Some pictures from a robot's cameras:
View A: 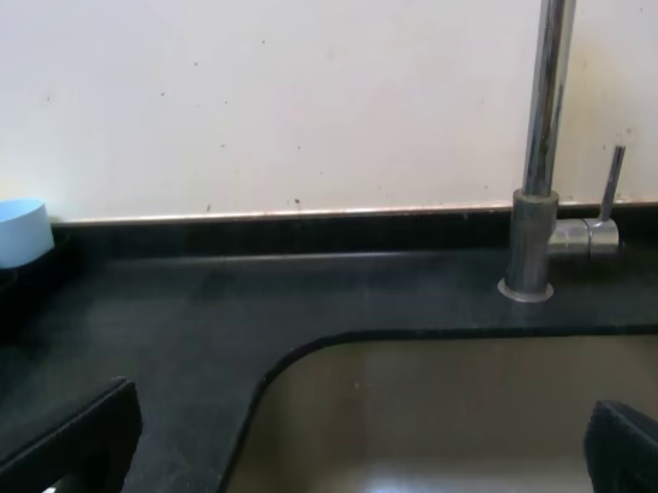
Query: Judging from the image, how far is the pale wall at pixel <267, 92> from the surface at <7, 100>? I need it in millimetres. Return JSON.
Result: {"value_mm": 270}
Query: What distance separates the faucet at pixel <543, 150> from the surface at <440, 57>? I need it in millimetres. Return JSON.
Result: {"value_mm": 142}
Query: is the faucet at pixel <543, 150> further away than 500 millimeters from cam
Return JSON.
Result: {"value": false}
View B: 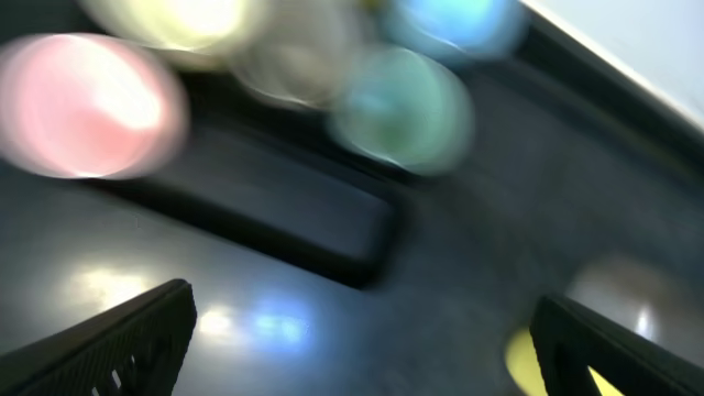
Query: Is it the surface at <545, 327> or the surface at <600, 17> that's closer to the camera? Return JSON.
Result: {"value": "surface at <545, 327>"}
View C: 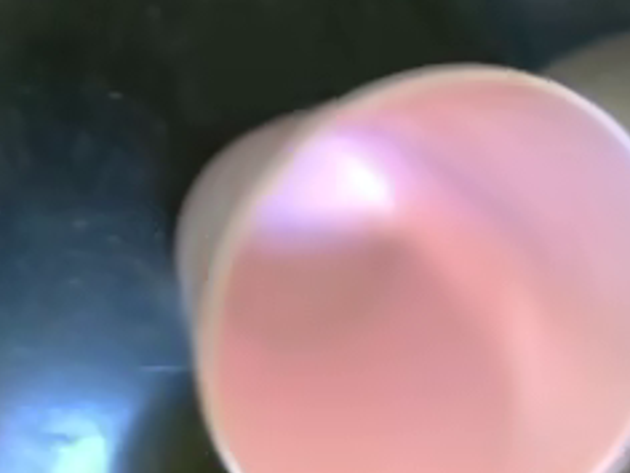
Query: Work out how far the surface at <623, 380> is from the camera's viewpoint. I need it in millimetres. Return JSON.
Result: {"value_mm": 147}
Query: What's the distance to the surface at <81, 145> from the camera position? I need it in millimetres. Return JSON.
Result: {"value_mm": 189}
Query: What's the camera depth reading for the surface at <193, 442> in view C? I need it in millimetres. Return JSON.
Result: {"value_mm": 209}
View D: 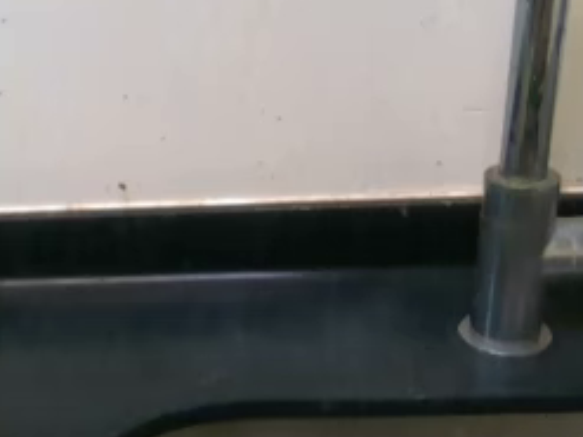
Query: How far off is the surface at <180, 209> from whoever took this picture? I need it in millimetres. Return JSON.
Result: {"value_mm": 492}
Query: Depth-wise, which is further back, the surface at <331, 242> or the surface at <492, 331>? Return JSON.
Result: {"value": "surface at <331, 242>"}
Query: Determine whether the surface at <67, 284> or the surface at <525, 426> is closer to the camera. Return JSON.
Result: {"value": "surface at <525, 426>"}
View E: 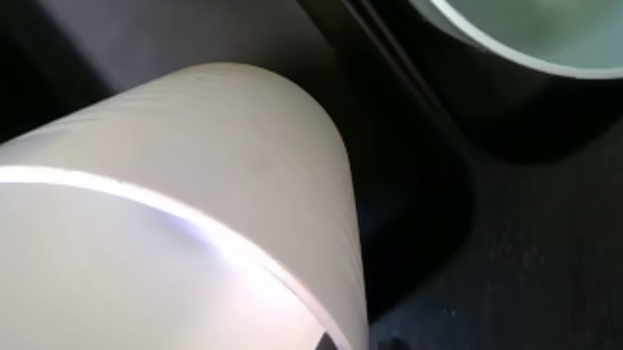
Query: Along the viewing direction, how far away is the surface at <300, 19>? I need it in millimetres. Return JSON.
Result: {"value_mm": 181}
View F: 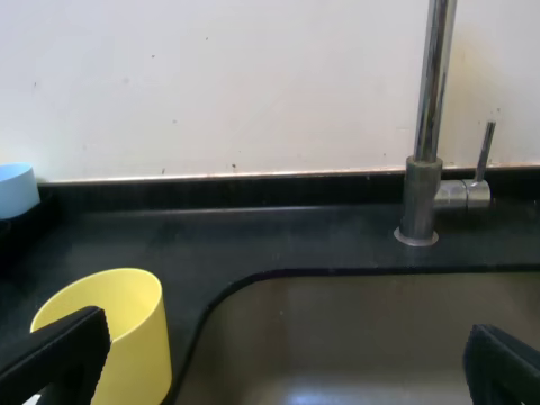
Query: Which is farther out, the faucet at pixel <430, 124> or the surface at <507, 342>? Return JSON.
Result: {"value": "faucet at pixel <430, 124>"}
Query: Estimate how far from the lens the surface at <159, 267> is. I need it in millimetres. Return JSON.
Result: {"value_mm": 402}
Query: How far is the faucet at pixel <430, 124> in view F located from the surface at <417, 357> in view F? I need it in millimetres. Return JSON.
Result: {"value_mm": 255}
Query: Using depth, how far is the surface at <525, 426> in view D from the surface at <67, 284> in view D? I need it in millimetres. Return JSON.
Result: {"value_mm": 290}
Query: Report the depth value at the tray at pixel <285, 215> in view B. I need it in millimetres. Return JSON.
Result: {"value_mm": 305}
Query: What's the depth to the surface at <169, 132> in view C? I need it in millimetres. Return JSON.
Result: {"value_mm": 196}
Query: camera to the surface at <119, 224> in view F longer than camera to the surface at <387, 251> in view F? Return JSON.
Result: {"value": true}
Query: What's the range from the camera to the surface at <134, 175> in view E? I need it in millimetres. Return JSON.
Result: {"value_mm": 73}
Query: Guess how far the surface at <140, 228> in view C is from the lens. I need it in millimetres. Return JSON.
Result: {"value_mm": 197}
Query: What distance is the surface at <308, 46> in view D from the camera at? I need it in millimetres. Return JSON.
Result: {"value_mm": 468}
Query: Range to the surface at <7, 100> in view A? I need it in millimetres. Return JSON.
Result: {"value_mm": 496}
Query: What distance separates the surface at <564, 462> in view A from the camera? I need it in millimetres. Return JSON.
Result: {"value_mm": 381}
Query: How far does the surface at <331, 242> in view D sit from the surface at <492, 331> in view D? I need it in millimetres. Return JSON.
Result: {"value_mm": 124}
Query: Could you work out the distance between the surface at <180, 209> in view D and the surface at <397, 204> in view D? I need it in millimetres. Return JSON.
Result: {"value_mm": 137}
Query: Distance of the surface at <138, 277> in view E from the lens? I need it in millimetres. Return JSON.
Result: {"value_mm": 140}
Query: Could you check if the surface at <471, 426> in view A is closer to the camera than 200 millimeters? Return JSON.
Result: {"value": false}
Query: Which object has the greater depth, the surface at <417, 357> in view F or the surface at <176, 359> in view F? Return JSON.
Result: {"value": "surface at <417, 357> in view F"}
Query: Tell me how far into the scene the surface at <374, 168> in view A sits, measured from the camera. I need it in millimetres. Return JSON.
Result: {"value_mm": 480}
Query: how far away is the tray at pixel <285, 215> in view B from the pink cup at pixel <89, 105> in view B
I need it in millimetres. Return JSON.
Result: {"value_mm": 157}
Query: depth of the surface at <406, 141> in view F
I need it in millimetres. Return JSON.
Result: {"value_mm": 469}
